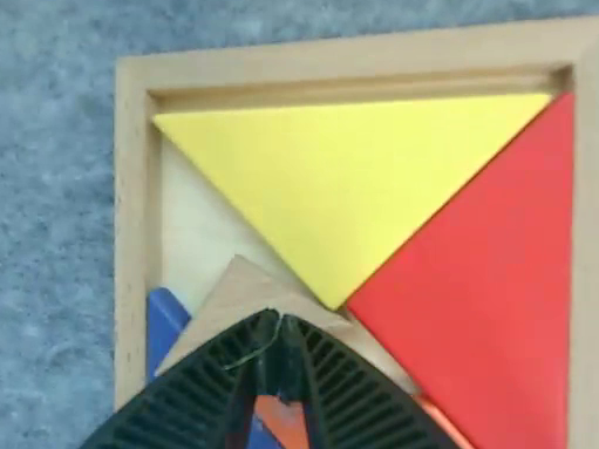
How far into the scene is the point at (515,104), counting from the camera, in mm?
Approx. 115 millimeters
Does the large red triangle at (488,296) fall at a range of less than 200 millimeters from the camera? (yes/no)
Yes
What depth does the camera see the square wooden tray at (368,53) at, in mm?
Approx. 124 millimeters
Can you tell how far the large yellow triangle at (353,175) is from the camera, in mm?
Approx. 124 millimeters
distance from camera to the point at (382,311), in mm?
Approx. 122 millimeters
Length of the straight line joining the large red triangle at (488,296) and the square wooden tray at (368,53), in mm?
Approx. 62 millimeters
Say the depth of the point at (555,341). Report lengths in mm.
Approx. 112 millimeters
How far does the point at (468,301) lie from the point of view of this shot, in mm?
Approx. 117 millimeters
